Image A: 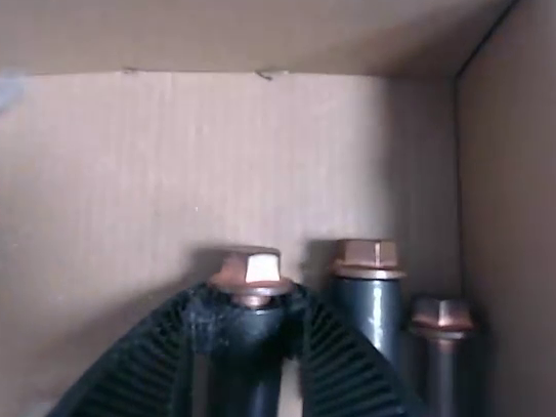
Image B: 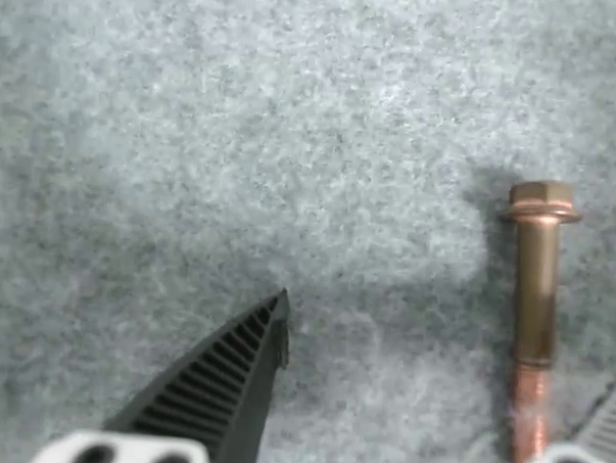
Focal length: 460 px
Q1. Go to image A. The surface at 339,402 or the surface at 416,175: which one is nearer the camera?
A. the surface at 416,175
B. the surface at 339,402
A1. B.

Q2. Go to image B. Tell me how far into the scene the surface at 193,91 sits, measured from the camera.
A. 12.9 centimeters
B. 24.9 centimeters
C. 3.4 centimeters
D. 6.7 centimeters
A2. A.

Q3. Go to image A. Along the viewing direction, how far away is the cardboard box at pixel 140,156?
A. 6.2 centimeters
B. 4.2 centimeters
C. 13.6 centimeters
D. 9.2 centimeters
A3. C.

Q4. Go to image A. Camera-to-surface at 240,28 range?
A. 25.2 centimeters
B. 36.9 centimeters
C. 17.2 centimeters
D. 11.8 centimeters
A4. D.

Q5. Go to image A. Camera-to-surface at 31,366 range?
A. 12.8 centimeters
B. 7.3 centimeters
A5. A.

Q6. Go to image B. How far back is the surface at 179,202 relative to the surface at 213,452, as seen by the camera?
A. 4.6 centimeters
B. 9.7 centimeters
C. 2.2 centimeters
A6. A.

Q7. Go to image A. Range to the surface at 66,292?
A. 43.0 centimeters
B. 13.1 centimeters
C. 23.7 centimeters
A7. B.

